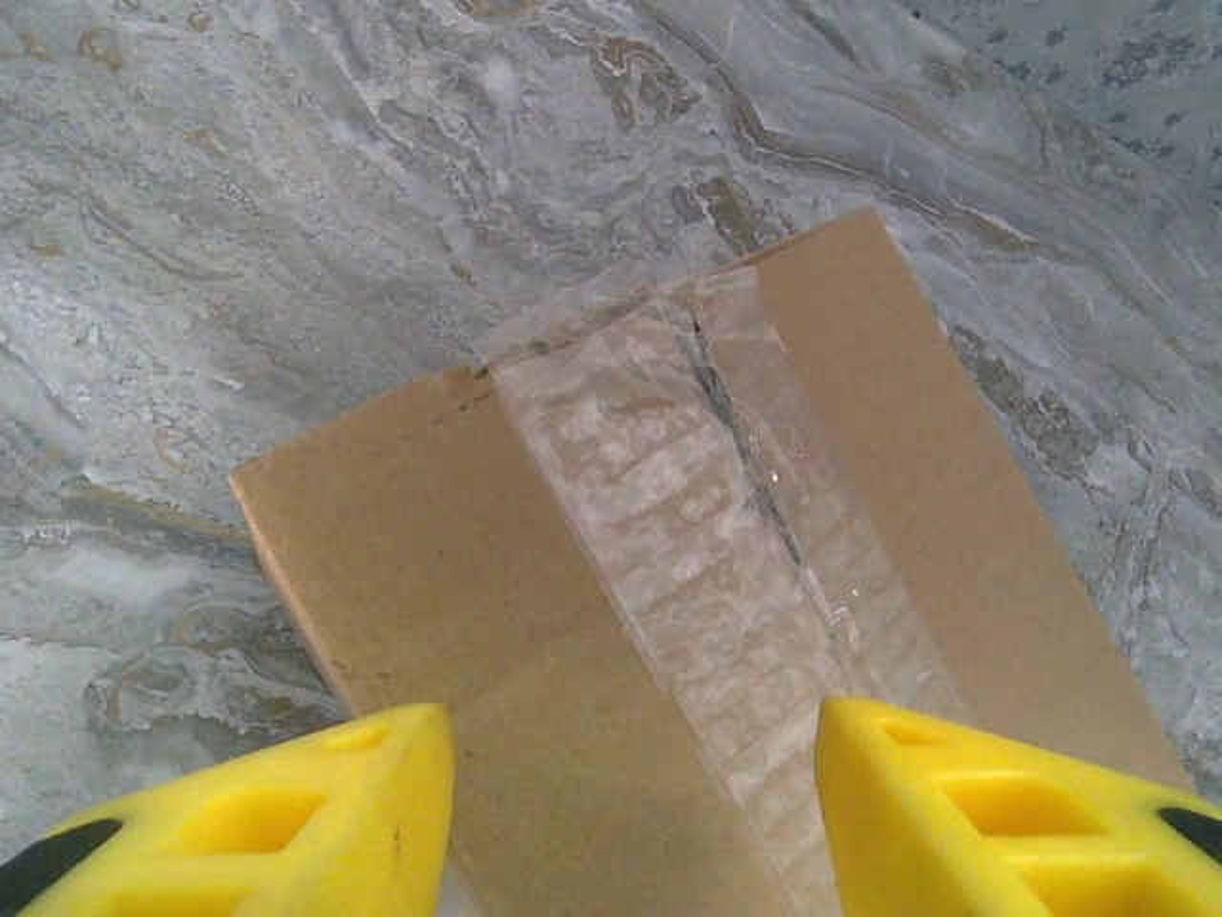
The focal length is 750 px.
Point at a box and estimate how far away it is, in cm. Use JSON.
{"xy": [472, 543], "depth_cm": 10.5}
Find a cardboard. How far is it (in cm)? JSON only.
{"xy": [430, 572], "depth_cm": 10.3}
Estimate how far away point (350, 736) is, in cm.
8.0
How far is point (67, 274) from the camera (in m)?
0.236
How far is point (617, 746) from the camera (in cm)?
10.9
